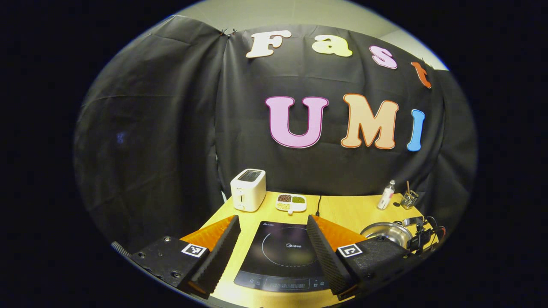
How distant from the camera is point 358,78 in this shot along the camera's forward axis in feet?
1.57

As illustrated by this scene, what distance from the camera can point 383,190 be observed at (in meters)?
0.62

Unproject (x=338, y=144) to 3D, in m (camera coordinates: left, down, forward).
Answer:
(-0.314, -0.068, 0.617)

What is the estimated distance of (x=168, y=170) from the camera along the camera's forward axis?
0.49 metres

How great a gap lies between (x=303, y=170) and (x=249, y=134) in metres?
0.36

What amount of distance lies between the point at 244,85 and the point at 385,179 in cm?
101.7

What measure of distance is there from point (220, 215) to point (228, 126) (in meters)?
0.54

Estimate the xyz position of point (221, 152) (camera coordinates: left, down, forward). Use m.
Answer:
(0.313, -0.030, 0.778)

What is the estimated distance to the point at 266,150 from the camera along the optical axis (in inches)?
28.82

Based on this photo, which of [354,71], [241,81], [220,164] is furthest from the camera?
[220,164]

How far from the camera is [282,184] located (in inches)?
29.88

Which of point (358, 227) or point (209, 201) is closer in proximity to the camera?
point (358, 227)

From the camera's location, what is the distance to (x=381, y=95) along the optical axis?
46.2cm

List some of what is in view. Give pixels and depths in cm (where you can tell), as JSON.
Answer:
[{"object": "small bottle", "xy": [386, 194], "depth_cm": 47.7}, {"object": "wire holder", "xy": [409, 199]}, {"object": "pot", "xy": [385, 232]}, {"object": "white toaster", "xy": [248, 190], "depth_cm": 55.2}, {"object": "cord", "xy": [318, 205]}, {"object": "cooktop", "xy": [280, 252], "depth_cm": 31.1}]

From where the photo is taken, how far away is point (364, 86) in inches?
19.01

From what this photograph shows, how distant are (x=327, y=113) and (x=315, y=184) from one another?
42.9cm

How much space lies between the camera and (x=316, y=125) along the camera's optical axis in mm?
619
